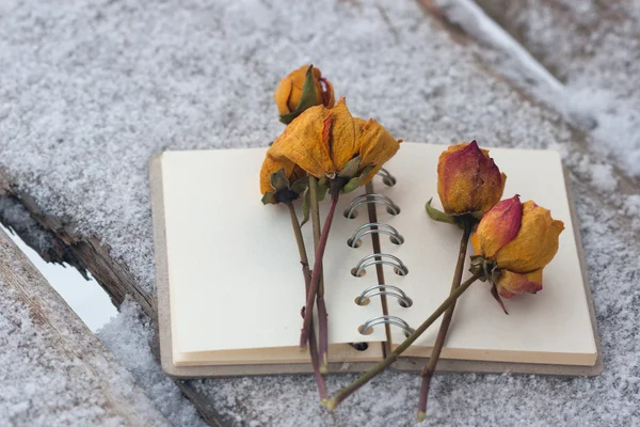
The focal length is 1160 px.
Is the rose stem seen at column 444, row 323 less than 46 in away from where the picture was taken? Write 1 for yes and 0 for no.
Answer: 1
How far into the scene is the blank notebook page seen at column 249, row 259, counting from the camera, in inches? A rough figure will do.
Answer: 23 in.
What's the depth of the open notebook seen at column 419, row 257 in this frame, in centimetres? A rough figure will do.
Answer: 58 cm.
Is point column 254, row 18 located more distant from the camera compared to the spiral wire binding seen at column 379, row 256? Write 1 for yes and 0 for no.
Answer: 1
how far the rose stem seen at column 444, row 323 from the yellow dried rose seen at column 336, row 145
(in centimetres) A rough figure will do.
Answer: 10 cm.
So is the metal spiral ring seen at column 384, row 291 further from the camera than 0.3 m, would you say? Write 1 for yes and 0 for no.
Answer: 1
